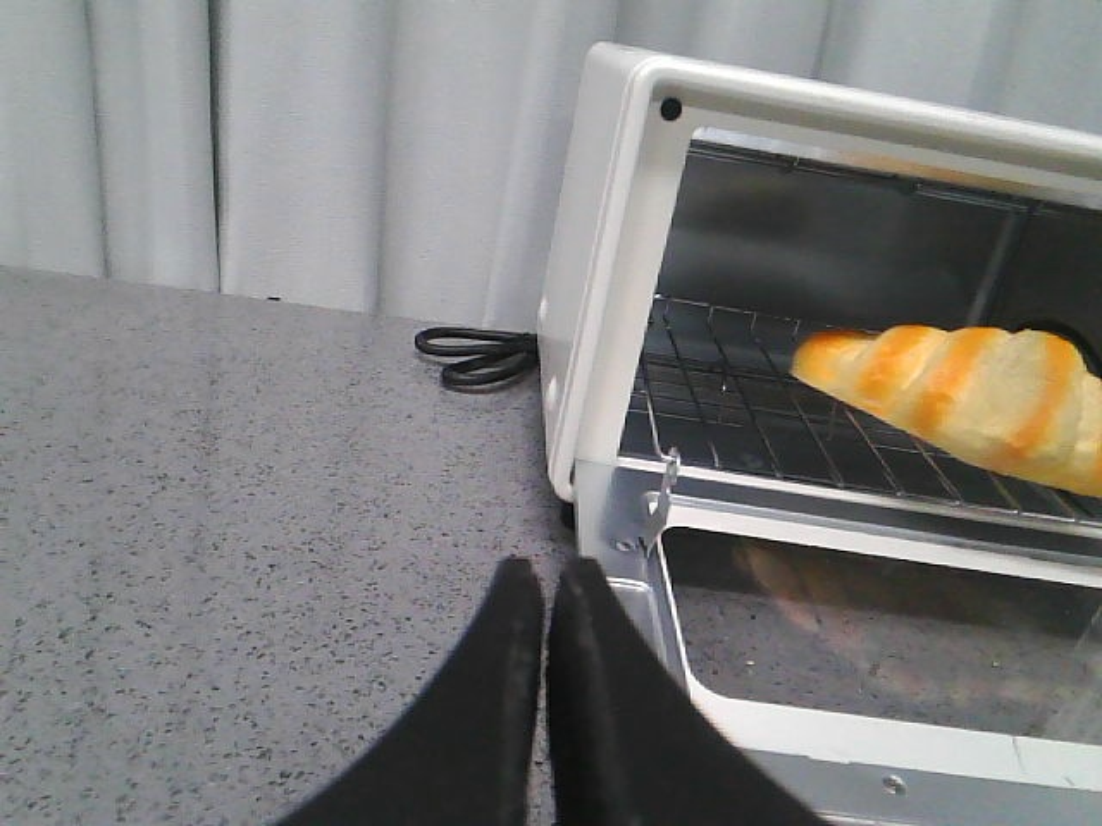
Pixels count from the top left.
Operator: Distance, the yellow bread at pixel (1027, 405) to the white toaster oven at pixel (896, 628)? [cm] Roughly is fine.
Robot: 11 centimetres
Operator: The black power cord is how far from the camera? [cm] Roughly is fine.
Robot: 55 centimetres
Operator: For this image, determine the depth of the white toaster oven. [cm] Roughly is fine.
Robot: 36 centimetres
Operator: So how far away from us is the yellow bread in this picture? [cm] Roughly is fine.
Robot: 32 centimetres
